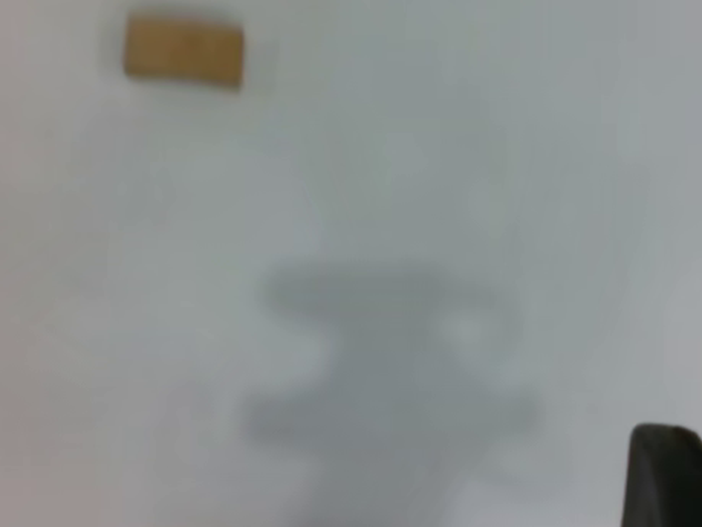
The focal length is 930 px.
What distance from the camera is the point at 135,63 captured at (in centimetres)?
49.9

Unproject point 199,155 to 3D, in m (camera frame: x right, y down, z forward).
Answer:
(-0.085, -0.061, 0.526)

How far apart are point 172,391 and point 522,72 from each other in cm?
27.5

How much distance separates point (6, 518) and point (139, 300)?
0.13m

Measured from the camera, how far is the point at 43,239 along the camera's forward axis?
0.51 m

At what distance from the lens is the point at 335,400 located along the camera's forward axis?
0.53 m

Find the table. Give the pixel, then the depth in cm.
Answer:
[407,138], 54.1 cm

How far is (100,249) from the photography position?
516 millimetres

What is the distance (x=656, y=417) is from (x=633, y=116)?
7.13 inches

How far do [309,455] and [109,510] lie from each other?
0.11 meters

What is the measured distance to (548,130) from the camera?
1.810 feet

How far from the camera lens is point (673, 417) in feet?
1.80

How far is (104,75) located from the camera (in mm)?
522

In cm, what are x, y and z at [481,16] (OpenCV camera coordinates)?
(7.8, -14.8, 55.1)

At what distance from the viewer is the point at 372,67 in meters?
0.54
